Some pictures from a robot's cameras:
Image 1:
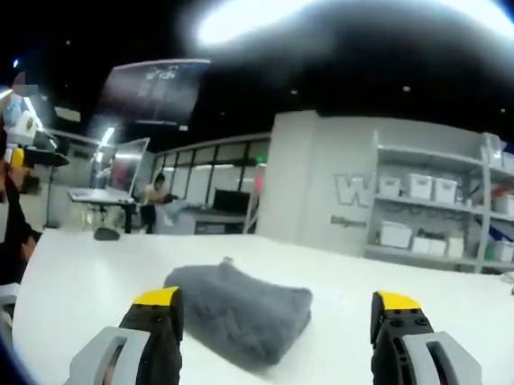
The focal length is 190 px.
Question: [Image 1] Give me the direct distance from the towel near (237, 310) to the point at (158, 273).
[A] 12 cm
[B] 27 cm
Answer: B

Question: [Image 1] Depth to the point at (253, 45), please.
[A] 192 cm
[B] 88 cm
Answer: A

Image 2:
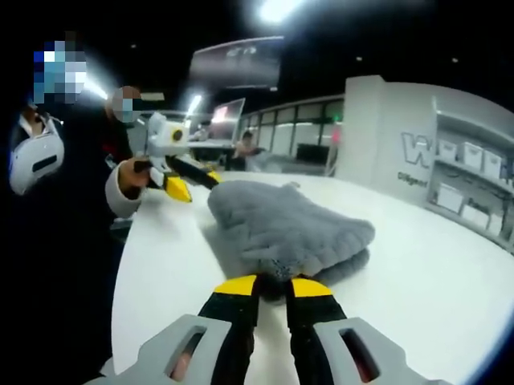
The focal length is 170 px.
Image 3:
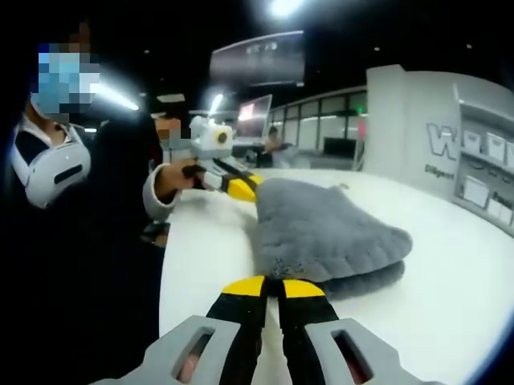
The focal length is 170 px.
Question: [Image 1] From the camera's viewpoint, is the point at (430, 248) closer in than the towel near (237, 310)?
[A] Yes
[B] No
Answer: B

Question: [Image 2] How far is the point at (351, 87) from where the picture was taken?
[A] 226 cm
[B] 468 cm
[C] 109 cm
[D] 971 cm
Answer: A

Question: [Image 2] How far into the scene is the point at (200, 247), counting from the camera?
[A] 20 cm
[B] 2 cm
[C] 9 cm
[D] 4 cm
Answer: A

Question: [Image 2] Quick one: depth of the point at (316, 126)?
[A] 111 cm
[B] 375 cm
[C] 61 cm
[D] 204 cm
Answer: B

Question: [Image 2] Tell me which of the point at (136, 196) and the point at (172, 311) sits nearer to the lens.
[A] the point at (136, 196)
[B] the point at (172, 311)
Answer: B

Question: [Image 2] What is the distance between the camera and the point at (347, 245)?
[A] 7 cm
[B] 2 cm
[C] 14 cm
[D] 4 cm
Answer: C

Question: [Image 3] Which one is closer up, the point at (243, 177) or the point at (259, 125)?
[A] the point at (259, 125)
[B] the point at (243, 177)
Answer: B

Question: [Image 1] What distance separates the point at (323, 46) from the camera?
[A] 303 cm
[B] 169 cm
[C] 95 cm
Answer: B

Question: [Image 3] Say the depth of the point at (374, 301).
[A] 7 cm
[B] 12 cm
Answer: B

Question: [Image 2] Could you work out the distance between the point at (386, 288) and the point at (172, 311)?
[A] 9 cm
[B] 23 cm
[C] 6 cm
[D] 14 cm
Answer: B

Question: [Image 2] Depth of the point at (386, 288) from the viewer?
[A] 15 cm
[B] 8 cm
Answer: A

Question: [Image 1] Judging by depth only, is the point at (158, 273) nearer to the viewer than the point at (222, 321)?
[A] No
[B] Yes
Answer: A

